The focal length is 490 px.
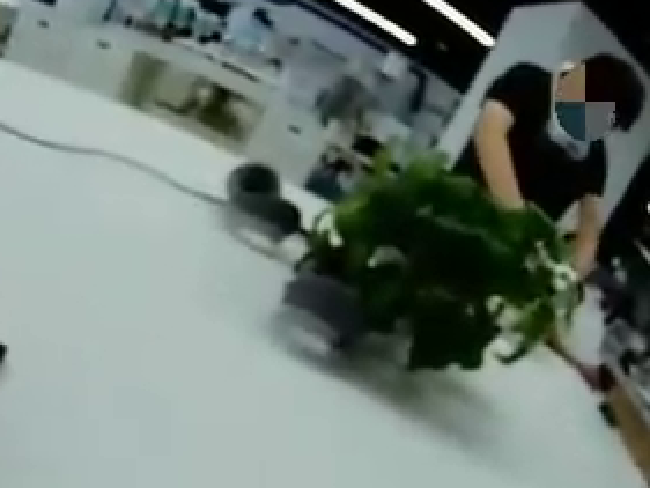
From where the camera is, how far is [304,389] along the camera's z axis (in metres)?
0.483

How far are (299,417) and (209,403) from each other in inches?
3.81

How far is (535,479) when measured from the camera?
2.074 feet

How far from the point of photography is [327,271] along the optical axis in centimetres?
65.1

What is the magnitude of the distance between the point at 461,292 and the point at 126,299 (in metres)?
0.388

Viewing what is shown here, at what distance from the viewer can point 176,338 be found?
43.3 cm

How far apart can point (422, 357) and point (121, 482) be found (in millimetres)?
408

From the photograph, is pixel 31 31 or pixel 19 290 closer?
pixel 19 290

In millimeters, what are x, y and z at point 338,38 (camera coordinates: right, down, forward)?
(257, -2089, 4721)

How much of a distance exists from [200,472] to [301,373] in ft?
0.665

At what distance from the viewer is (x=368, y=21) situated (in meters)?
4.737

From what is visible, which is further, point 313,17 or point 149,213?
point 313,17

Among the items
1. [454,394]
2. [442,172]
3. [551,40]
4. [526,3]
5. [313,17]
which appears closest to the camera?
[442,172]

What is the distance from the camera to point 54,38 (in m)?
2.256

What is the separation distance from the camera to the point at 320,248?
0.667 meters

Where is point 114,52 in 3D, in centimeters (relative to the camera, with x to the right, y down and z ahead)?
(-105.5, -108.1, 233.6)

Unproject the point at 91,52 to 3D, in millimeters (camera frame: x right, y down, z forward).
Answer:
(-1184, -1098, 2311)

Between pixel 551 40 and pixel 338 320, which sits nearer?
pixel 338 320

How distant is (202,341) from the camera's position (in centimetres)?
45.4

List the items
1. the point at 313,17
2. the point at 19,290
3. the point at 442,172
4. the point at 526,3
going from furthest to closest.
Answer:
the point at 313,17 → the point at 526,3 → the point at 442,172 → the point at 19,290

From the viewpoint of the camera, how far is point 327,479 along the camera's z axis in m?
0.388

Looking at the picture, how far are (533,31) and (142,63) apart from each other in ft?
8.354

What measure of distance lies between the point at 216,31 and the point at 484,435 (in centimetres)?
451.2
